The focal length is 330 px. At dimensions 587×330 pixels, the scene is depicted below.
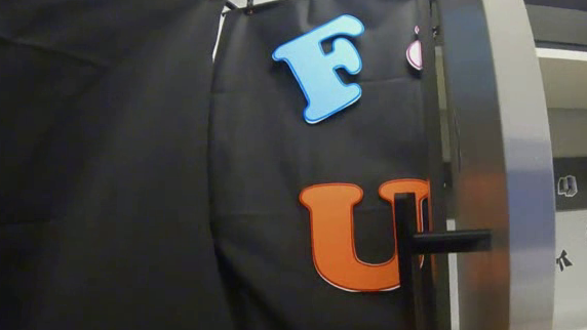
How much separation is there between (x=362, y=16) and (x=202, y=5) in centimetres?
48.9

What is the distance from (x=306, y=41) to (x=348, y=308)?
766 mm

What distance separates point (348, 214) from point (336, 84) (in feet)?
1.17

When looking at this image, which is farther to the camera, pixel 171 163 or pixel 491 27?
pixel 171 163

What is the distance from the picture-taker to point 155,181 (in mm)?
743

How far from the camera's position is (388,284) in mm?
679

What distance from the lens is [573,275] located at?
0.39 m

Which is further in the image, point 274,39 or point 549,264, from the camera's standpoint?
point 274,39

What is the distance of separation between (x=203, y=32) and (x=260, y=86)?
0.28m

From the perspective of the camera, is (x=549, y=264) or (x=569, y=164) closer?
(x=549, y=264)

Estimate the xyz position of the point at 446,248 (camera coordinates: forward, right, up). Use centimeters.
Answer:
(10.6, 5.5, -3.5)

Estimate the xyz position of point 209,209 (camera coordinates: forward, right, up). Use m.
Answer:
(0.813, -0.218, -0.117)

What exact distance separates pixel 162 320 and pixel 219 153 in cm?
47.6

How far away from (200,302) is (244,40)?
0.78 m

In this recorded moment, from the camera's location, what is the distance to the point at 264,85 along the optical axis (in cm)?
84.5

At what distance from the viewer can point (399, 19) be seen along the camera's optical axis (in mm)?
786

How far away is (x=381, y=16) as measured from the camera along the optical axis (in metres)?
0.79

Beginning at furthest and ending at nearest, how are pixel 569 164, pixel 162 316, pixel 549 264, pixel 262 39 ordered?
pixel 262 39
pixel 162 316
pixel 569 164
pixel 549 264

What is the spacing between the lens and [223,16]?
927 mm

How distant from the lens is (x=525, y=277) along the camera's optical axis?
78 millimetres

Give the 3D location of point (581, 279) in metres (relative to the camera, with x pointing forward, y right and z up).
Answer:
(0.378, 0.493, -0.230)

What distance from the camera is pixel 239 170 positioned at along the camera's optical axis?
81.4cm

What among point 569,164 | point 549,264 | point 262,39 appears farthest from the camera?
point 262,39
